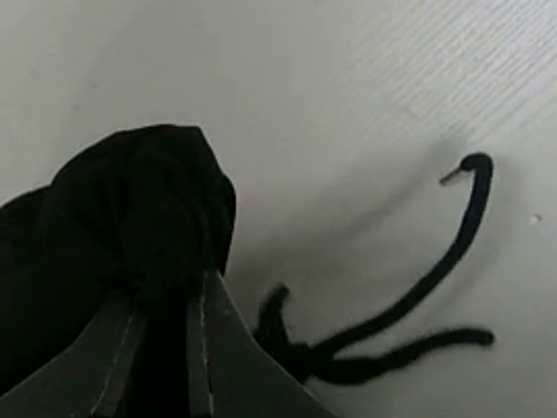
Distance between the point near <408, 303> and the point at <545, 19> please
A rough figure will do.
Answer:
110 millimetres.
which of the point at <446, 224> and the point near <119, 220> does the camera see from farther away
Answer:
The point at <446, 224>.
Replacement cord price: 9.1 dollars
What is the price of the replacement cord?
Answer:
The replacement cord costs 9.1 dollars.
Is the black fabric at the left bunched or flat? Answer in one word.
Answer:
Bunched
Could you estimate how far the point near <408, 303> is from the camera? A rough figure will do.
Answer:
309 millimetres.
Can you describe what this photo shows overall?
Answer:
Bunched black fabric sits at the left, with the dark jaws of a gripper reaching in from the bottom edge. To the right, black cords lie on a pale surface. The picture is dim and a little blurry.
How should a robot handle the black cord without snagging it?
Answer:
Grip it gently, pull slowly.
